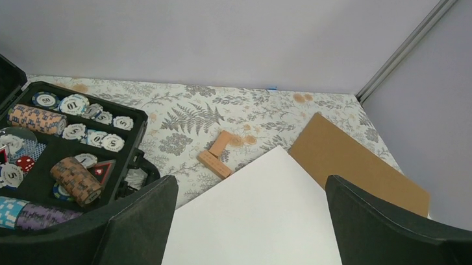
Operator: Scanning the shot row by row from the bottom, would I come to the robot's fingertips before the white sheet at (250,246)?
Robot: No.
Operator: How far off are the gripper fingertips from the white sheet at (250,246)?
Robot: 0.414 metres.
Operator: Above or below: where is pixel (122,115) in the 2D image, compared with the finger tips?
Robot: Above.
